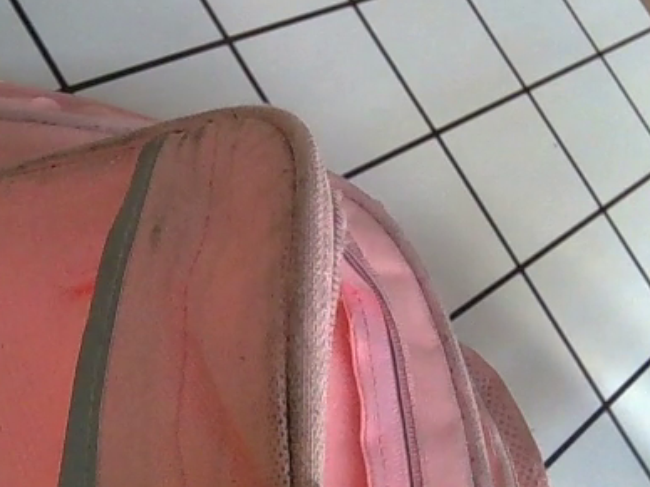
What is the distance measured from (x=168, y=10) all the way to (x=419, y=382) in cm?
26.5

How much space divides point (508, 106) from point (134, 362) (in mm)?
404

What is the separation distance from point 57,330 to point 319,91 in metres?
0.248

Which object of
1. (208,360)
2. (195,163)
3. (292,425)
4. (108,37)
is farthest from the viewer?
(108,37)

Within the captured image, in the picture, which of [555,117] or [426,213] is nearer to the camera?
[426,213]

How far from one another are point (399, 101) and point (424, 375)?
0.256m

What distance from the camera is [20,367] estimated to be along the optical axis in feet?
0.632

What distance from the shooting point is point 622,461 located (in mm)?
405

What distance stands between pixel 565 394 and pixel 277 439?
0.355 metres

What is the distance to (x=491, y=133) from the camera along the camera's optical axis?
0.456m

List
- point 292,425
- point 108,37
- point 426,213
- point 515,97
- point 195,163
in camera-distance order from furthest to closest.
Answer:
point 515,97 → point 426,213 → point 108,37 → point 195,163 → point 292,425

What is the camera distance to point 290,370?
0.093 meters

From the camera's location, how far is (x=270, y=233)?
0.357ft

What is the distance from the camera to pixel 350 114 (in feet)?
1.329

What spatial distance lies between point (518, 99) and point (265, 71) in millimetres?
193

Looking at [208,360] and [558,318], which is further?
[558,318]

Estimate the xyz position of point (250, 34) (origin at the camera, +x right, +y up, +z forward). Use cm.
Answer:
(-4.4, 12.1, 39.2)

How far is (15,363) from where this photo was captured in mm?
193

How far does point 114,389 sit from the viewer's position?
0.401 ft

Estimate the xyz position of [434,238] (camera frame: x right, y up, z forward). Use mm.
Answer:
(64, 2, 400)

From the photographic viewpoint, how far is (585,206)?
47.3cm

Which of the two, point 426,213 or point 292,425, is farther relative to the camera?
point 426,213

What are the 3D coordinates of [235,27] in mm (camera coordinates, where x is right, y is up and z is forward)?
(-52, 123, 388)
